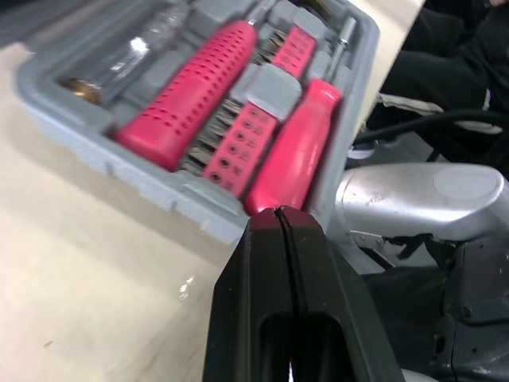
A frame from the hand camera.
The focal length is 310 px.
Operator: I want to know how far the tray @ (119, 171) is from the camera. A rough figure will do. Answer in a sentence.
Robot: In camera coordinates, the tray @ (119, 171) has a depth of 10 cm.
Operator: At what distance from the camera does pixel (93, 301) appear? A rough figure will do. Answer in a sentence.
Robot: In camera coordinates, pixel (93, 301) has a depth of 10 cm.
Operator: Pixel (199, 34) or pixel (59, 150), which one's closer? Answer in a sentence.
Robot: Between pixel (199, 34) and pixel (59, 150), the nearer to the camera turns out to be pixel (59, 150).
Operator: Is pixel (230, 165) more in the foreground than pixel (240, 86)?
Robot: Yep.
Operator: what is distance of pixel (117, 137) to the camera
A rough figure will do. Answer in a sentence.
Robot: The depth of pixel (117, 137) is 11 cm.
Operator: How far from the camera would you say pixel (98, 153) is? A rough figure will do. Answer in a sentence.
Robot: Pixel (98, 153) sits 10 cm from the camera.
